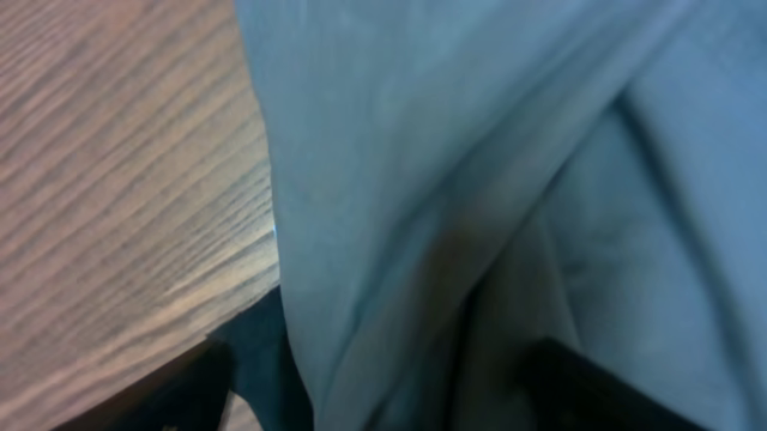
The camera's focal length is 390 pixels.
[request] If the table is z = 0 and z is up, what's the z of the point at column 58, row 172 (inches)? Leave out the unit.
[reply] 0.0
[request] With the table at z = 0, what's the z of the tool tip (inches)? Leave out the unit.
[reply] 2.3
